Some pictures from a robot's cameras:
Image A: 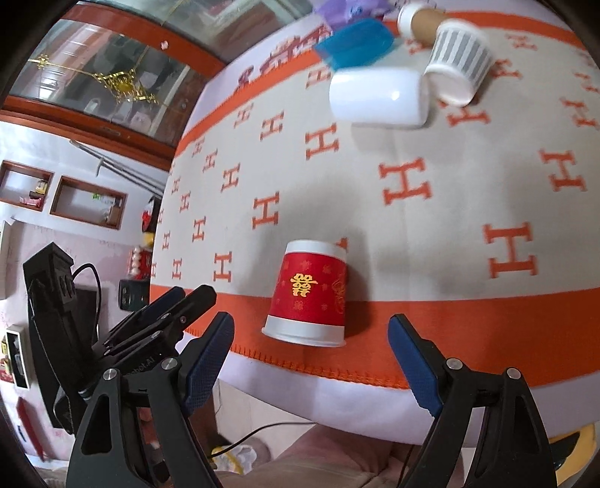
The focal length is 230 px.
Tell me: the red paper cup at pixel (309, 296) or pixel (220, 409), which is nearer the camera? The red paper cup at pixel (309, 296).
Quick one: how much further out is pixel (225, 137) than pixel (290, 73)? 3 in.
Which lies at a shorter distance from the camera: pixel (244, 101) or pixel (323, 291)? Pixel (323, 291).
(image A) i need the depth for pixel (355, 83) 7 in.
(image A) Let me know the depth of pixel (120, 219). 49 in.
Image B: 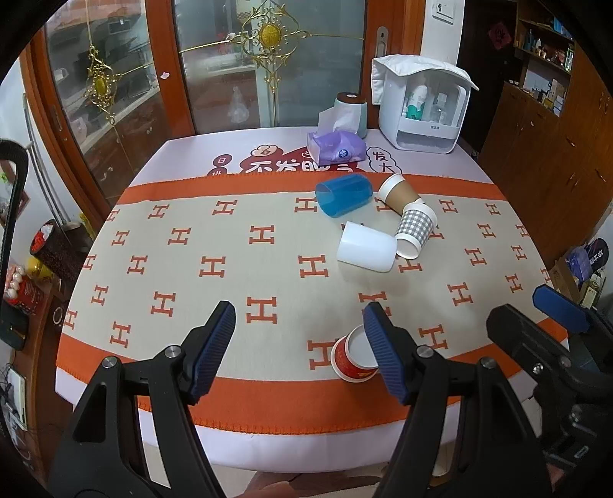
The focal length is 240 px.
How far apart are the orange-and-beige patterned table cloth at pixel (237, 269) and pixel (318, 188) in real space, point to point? 9 in.
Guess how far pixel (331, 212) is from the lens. 18 in.
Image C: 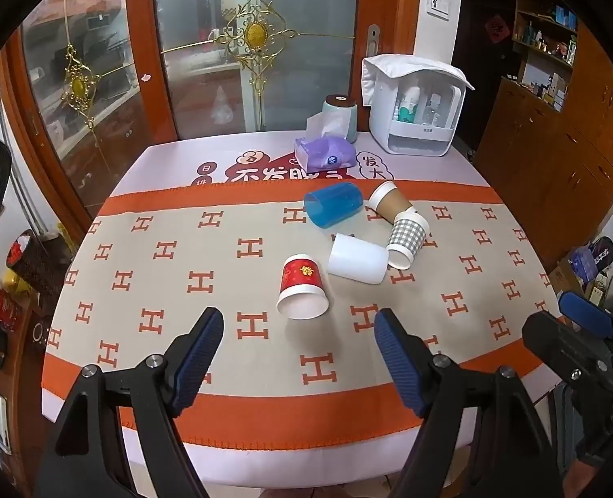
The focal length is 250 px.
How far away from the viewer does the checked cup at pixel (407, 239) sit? 16 in.
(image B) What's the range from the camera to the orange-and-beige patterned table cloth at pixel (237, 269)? 16 in.
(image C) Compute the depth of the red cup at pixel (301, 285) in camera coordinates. 13 in.
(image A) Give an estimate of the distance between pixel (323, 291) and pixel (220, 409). 74 in.
